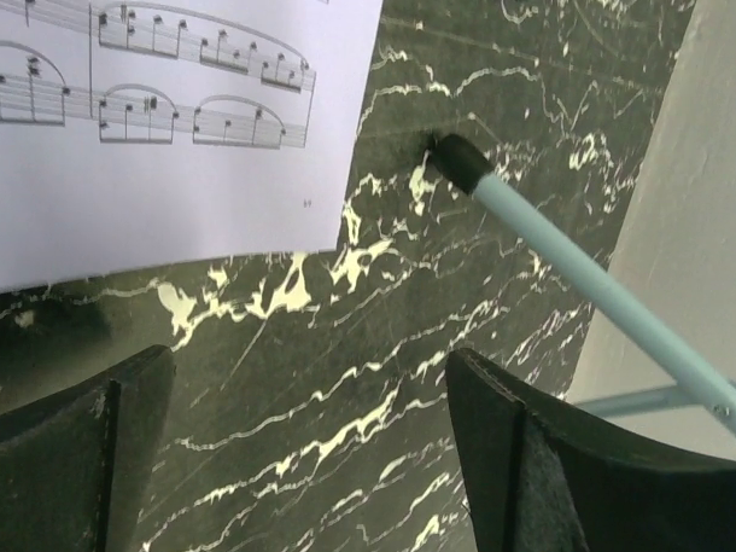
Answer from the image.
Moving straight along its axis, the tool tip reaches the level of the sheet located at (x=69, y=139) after 3 cm.
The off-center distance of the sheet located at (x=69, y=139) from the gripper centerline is 6 cm to the left.
